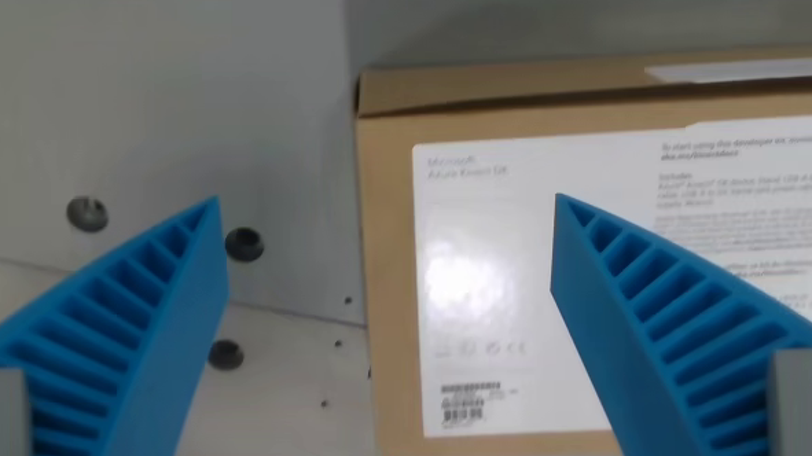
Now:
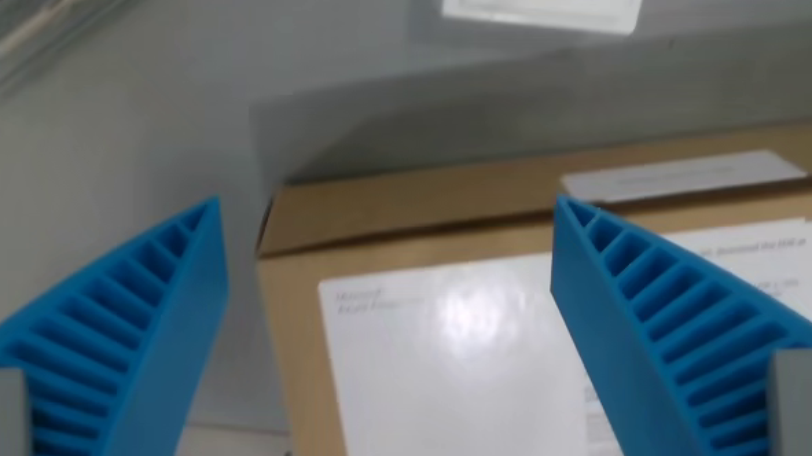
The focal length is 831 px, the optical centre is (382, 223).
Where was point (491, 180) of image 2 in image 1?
[574, 69]
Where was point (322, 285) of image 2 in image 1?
[415, 148]
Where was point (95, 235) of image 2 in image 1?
[179, 106]
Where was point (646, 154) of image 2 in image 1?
[721, 55]
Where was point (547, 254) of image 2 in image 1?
[633, 132]
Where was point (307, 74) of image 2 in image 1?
out of view
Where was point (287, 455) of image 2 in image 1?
[338, 342]
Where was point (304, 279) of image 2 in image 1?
[400, 141]
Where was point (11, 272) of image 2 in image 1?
[93, 138]
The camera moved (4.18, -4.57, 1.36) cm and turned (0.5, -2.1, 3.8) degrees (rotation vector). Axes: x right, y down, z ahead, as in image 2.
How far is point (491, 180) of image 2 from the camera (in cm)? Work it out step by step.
In image 1: (574, 69)
Lens distortion: small
Without the rotation = (574, 69) rotated by (-0.5, 2.1, -3.8) degrees = (595, 62)
Parallax in y = 62 - 180 = -118 px
Pixels from centre = 62 - 223 = -161 px
Depth = (focal length * move down - pixels from centre * move ahead) / parallax = (831 * (-4.57) - (-161) * 1.36) / (-118) = (-3797.67 - (-218.96)) / (-118) = -3578.71 / (-118) = 30.3 cm
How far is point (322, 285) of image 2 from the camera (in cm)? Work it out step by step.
In image 1: (415, 148)
Lens distortion: small
Without the rotation = (415, 148) rotated by (-0.5, 2.1, -3.8) degrees = (441, 152)
Parallax in y = 152 - 285 = -133 px
Pixels from centre = 152 - 223 = -71 px
Depth = (focal length * move down - pixels from centre * move ahead) / parallax = (831 * (-4.57) - (-71) * 1.36) / (-133) = (-3797.67 - (-96.56)) / (-133) = -3701.11 / (-133) = 27.8 cm
